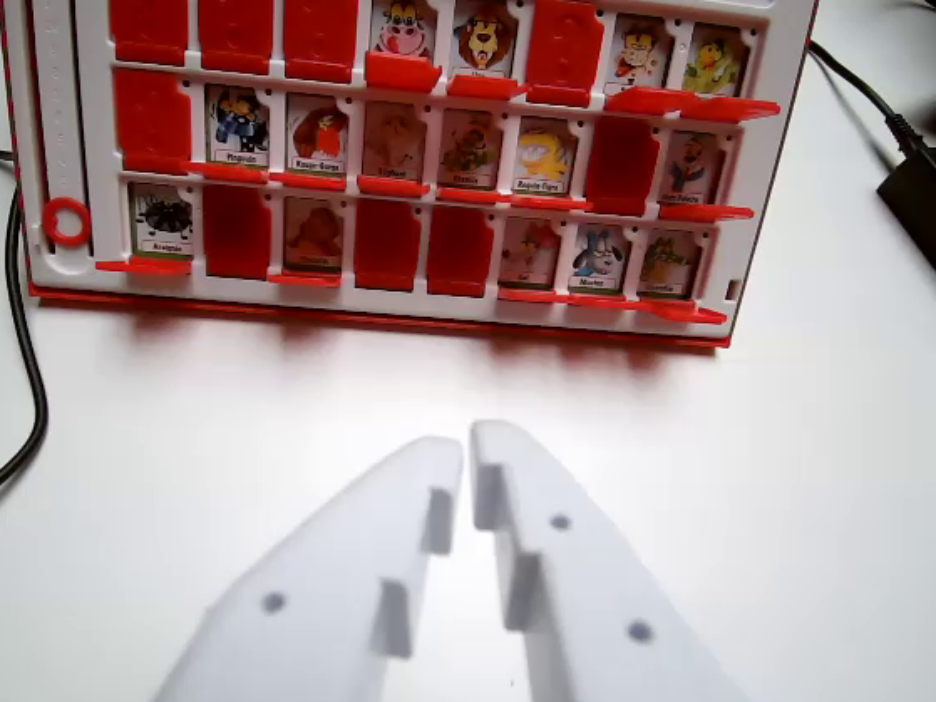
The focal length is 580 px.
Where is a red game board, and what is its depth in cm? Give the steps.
Pixel: (401, 151)
Opposite edges: (19, 172), (774, 172)
Span in pixels = 774 - 19 = 755 px
Physical span ≈ 30.6 cm
Depth = focal length × physical span / span in pixels = 580 × 30.6 / 755 = 23.5 cm
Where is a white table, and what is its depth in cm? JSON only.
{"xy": [735, 503], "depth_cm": 23.7}
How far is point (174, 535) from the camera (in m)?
0.213
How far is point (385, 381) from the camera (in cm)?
25.1
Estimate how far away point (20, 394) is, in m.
0.233
